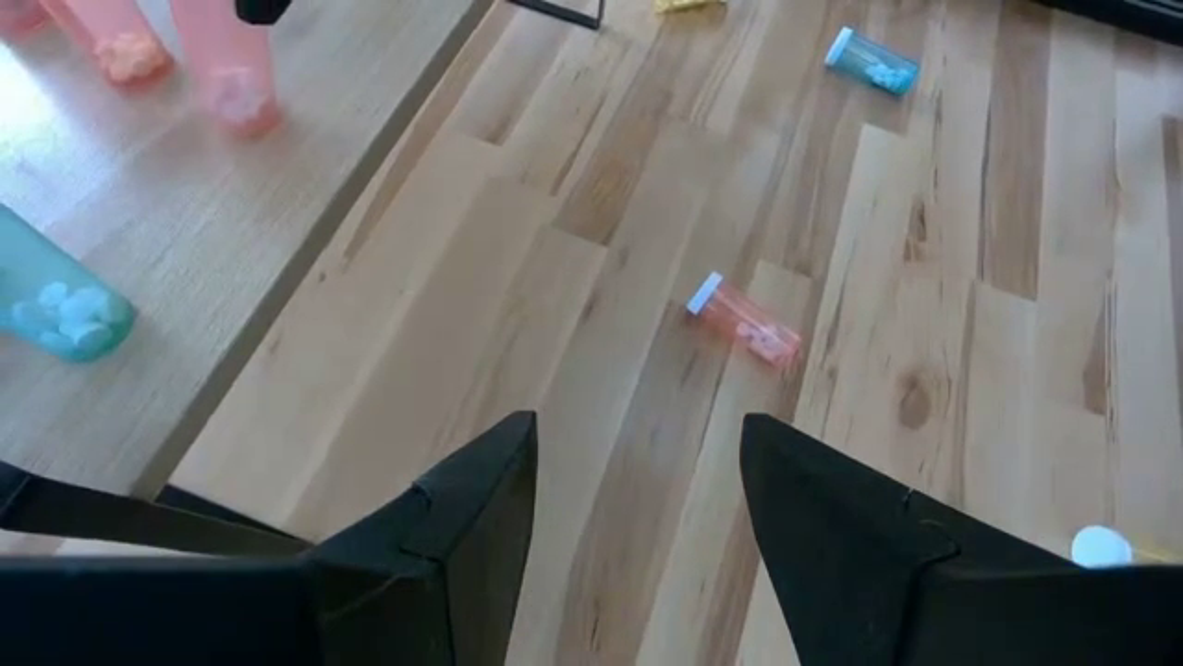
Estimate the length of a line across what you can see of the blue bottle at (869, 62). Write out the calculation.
Real size ≈ 6.7 cm
Opposite edges: (830, 43), (913, 84)
Size in the image = √((913 − 830)² + (84 − 43)²) = 93 px
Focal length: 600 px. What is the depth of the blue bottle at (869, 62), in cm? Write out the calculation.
Distance = focal length × real size / size in the image = 600 × 6.7 / 93 = 43.2 cm
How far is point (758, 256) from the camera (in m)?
0.37
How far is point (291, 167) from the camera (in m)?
0.19
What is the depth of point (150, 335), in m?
0.17
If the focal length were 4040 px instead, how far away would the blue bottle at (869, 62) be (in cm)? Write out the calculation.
Distance = focal length × real size / size in the image = 4040 × 6.7 / 93 = 291.1 cm
